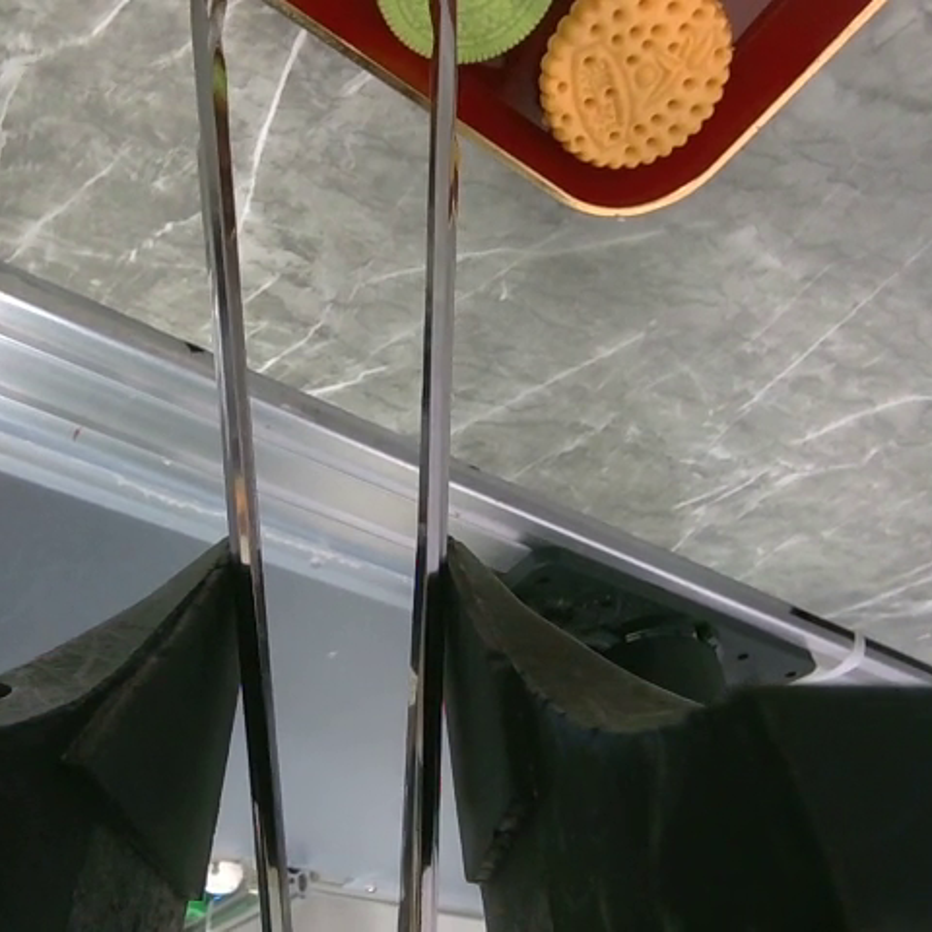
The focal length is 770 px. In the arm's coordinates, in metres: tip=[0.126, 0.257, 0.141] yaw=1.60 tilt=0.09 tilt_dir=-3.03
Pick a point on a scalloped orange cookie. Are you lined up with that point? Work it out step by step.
Scalloped orange cookie: pixel (635, 68)
Where the gripper would land: (358, 230)
Offset right in the picture: about 0.073 m
Offset up in the picture: about 0.052 m
Picture right, in the arm's axes = (cos(yaw), sin(yaw)) = (cos(1.60), sin(1.60)) = (-0.029, 1.000)
Picture up, in the arm's axes = (-sin(yaw), cos(yaw)) = (-1.000, -0.029)
Move = offset right * picture right + offset up * picture up = 0.073 * (-0.029, 1.000) + 0.052 * (-1.000, -0.029) = (-0.054, 0.071) m
New position = tip + move = (0.126, 0.257) + (-0.054, 0.071) = (0.072, 0.328) m
Distance to move = sqrt((-0.054)^2 + 0.071^2) = 0.089 m
Lined up (within 0.02 m)? 0.089 >= 0.02, so no
